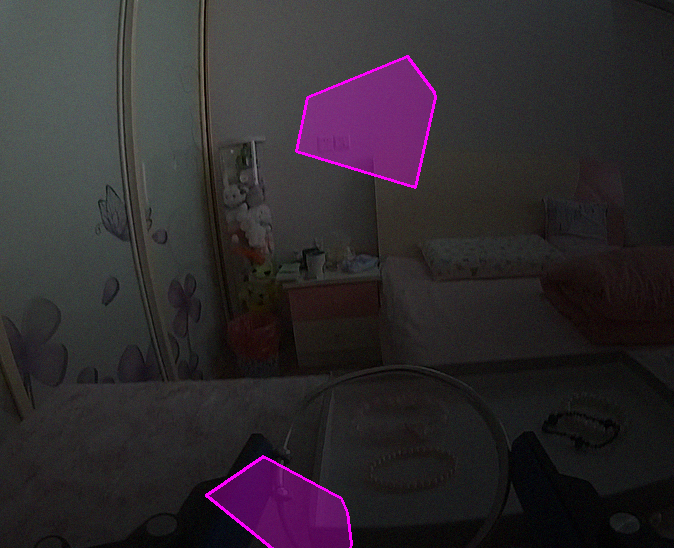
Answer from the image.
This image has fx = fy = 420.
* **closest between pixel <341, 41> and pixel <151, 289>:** pixel <151, 289>
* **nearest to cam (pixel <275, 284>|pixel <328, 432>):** pixel <328, 432>
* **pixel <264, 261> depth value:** 2.19 metres
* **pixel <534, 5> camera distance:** 1.95 metres
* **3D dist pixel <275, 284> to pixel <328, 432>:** 1.82 metres
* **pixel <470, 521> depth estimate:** 0.20 metres
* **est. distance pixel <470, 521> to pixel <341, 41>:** 2.36 metres
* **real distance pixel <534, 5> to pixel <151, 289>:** 2.52 metres
